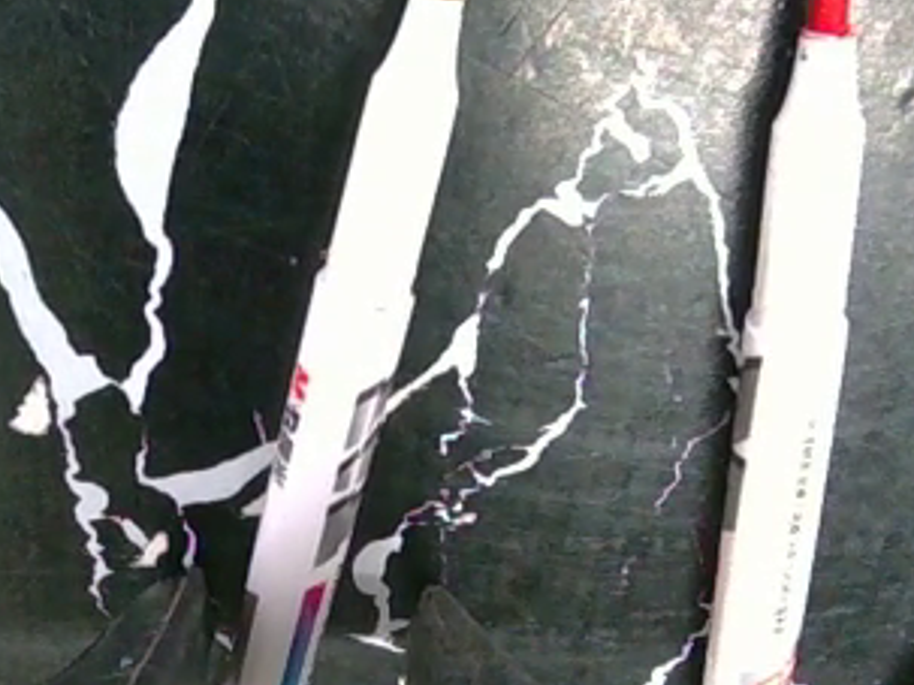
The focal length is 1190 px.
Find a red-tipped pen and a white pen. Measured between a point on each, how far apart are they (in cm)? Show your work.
Red-tipped pen: pixel (831, 10), depth: about 10.2 cm
White pen: pixel (348, 351), depth: about 11.9 cm
Difference across the image: about 5.0 cm
Depth difference = 11.9 - 10.2 = 1.7 cm
Total distance = sqrt(difference across the image^2 + depth difference^2) = sqrt(5.0^2 + 1.7^2) = 5.3 cm
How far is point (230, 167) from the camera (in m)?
0.12
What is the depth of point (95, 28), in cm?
10.8
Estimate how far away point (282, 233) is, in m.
0.12
